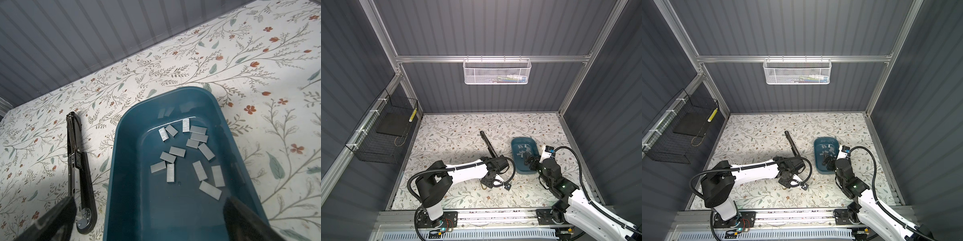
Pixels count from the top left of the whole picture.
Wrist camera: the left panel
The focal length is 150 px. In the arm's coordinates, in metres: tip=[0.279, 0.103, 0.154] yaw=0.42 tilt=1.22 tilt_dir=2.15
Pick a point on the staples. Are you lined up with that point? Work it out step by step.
Staples: at (178, 152)
Spot straight below the gripper: (192, 232)
Gap right in the image ~ -0.001 m
Gap up in the image ~ 0.102 m
Image right, in the arm's axes = (cos(yaw), sin(yaw)) = (cos(0.42), sin(0.42)) = (0.913, 0.408)
Image up, in the arm's axes = (-sin(yaw), cos(yaw)) = (-0.408, 0.913)
Move = gap right * image right + gap up * image up = -0.001 * (0.913, 0.408) + 0.102 * (-0.408, 0.913) = (-0.043, 0.093) m
Target = tip + move = (0.279, 0.103) + (-0.043, 0.093) = (0.236, 0.196) m
Length of the move = sqrt((-0.043)**2 + 0.093**2) = 0.102 m
Lined up (within 0.02 m)? 0.102 >= 0.02, so no
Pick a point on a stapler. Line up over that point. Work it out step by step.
Stapler: at (77, 164)
Spot straight below the gripper: (192, 232)
Gap right in the image ~ -0.204 m
Gap up in the image ~ 0.112 m
Image right, in the arm's axes = (cos(yaw), sin(yaw)) = (cos(0.42), sin(0.42)) = (0.913, 0.408)
Image up, in the arm's axes = (-sin(yaw), cos(yaw)) = (-0.408, 0.913)
Move = gap right * image right + gap up * image up = -0.204 * (0.913, 0.408) + 0.112 * (-0.408, 0.913) = (-0.232, 0.019) m
Target = tip + move = (0.279, 0.103) + (-0.232, 0.019) = (0.047, 0.122) m
Length of the move = sqrt((-0.232)**2 + 0.019**2) = 0.233 m
Lined up to begin with (within 0.02 m)? 0.233 >= 0.02, so no
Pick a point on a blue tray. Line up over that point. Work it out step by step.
Blue tray: at (126, 150)
Spot straight below the gripper: (192, 232)
Gap right in the image ~ -0.083 m
Gap up in the image ~ 0.107 m
Image right, in the arm's axes = (cos(yaw), sin(yaw)) = (cos(0.42), sin(0.42)) = (0.913, 0.408)
Image up, in the arm's axes = (-sin(yaw), cos(yaw)) = (-0.408, 0.913)
Move = gap right * image right + gap up * image up = -0.083 * (0.913, 0.408) + 0.107 * (-0.408, 0.913) = (-0.119, 0.064) m
Target = tip + move = (0.279, 0.103) + (-0.119, 0.064) = (0.160, 0.167) m
Length of the move = sqrt((-0.119)**2 + 0.064**2) = 0.135 m
Lined up to begin with (within 0.02 m)? 0.135 >= 0.02, so no
